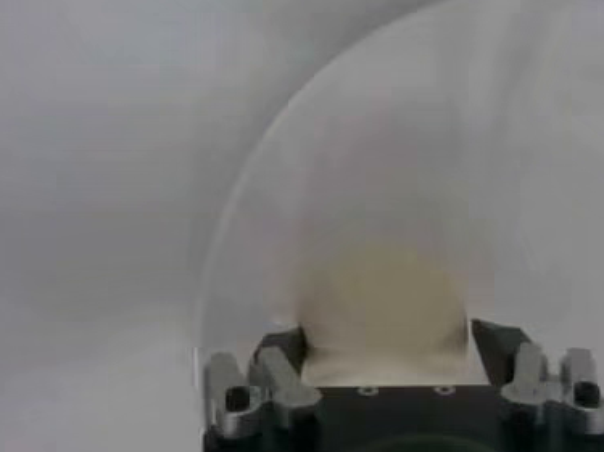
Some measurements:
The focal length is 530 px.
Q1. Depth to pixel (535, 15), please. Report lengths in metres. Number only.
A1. 0.212

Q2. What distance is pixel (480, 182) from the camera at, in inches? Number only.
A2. 9.4

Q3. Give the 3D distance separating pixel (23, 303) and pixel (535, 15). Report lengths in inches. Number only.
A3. 9.7

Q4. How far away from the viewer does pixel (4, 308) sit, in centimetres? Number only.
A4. 23.5

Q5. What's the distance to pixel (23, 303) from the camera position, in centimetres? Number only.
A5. 23.6

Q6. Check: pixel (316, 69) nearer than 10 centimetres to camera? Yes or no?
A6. No.

